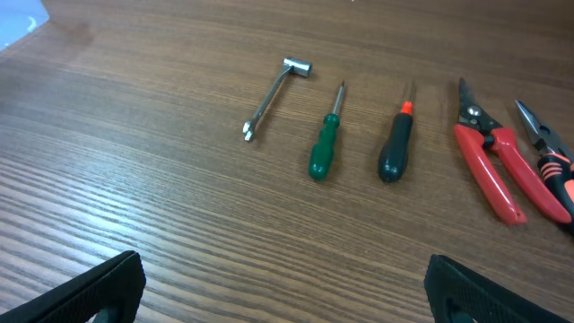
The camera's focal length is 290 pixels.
If I drag the green screwdriver located at 324,148 straight toward the orange-handled pliers located at 481,134, which way does it move in the image, left or right?
Right
If the photo were rotated 360 degrees, which side would the orange-handled pliers located at 481,134 end up on, left or right?
Right
